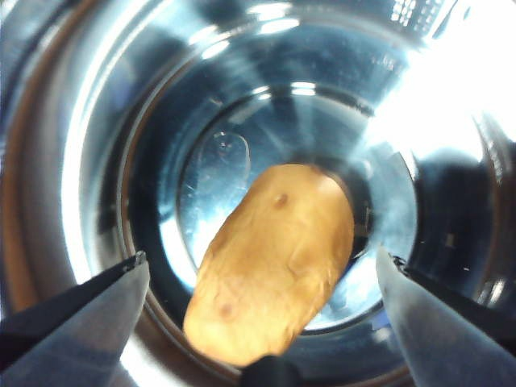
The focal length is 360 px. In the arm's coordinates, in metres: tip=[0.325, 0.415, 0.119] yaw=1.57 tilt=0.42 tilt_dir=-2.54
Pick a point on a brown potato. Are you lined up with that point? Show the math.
Brown potato: at (274, 258)
Where the gripper would land: (264, 262)
Gap right in the image: about 0.004 m
Gap up in the image: about 0.002 m
Image right, in the arm's axes = (cos(yaw), sin(yaw)) = (cos(1.57), sin(1.57)) = (0.001, 1.000)
Image up, in the arm's axes = (-sin(yaw), cos(yaw)) = (-1.000, 0.001)
Move = gap right * image right + gap up * image up = 0.004 * (0.001, 1.000) + 0.002 * (-1.000, 0.001) = (-0.002, 0.004) m
Goal = tip + move = (0.325, 0.415) + (-0.002, 0.004) = (0.323, 0.419) m
Distance to move = sqrt((-0.002)^2 + 0.004^2) = 0.004 m
Lined up (within 0.02 m)? 0.004 < 0.02, so yes
